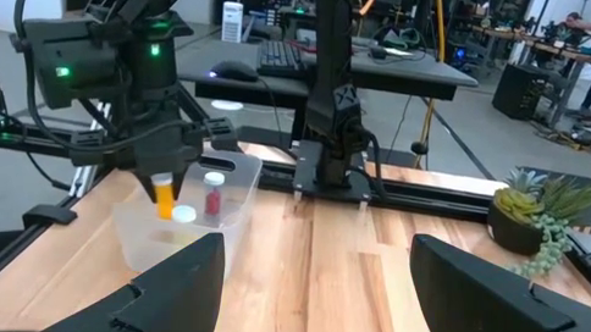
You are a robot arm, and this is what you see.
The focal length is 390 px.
Does the smaller cap @ (213, 177) appear on the left or right relative to the tool tip? Left
Teleop check — nudging the hand 90 cm forward, would it still be short of the smaller cap @ (213, 177)? Return a boolean. False
